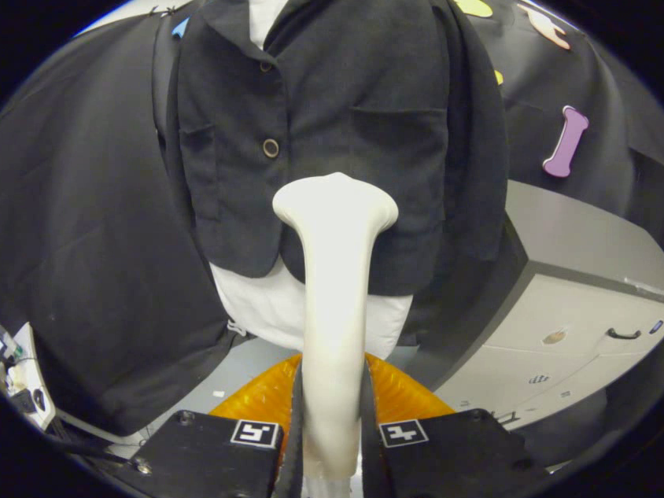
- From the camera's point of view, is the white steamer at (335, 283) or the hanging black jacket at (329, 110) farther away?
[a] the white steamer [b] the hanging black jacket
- b
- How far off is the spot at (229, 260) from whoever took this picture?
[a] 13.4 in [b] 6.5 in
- a
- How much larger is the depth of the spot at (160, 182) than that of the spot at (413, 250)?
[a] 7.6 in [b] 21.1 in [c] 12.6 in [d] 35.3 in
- b
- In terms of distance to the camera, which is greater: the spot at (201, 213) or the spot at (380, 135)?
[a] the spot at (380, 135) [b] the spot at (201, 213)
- b
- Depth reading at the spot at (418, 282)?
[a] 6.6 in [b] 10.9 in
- b
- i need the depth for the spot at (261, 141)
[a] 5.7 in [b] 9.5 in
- b
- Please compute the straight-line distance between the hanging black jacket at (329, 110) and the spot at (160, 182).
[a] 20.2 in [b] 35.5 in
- b
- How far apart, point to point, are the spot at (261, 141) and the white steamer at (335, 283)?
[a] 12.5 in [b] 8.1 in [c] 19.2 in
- b
